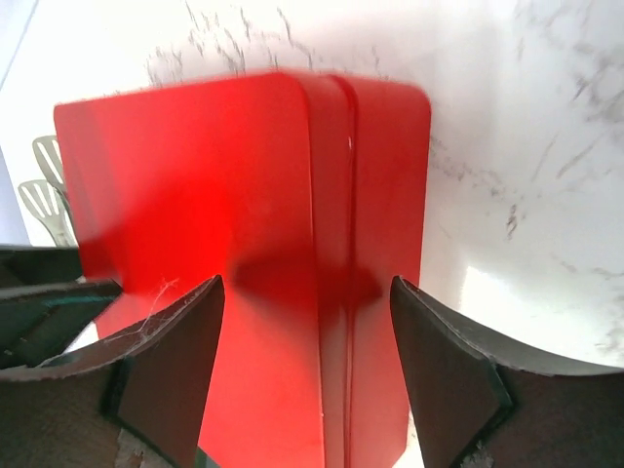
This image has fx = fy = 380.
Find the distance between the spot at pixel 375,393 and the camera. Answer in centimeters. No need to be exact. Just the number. 16
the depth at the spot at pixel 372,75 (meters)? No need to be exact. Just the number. 0.17
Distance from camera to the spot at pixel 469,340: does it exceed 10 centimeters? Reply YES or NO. NO.
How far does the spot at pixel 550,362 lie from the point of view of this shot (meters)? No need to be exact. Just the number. 0.07
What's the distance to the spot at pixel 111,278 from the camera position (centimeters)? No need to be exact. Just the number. 26
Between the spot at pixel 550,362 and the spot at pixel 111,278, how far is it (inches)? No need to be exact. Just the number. 10
